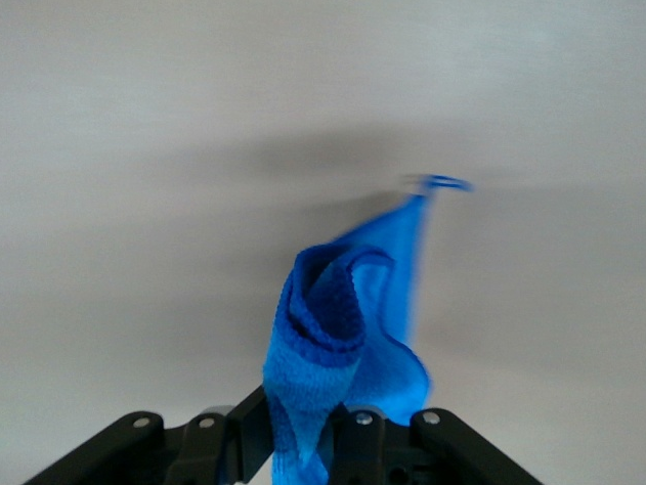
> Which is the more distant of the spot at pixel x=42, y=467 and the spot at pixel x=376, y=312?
the spot at pixel x=42, y=467
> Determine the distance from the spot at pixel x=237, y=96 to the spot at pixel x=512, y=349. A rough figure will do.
30 cm
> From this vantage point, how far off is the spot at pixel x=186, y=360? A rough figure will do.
41 cm
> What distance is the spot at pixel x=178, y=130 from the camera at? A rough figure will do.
33 cm
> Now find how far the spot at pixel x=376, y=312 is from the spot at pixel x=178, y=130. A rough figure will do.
22 cm
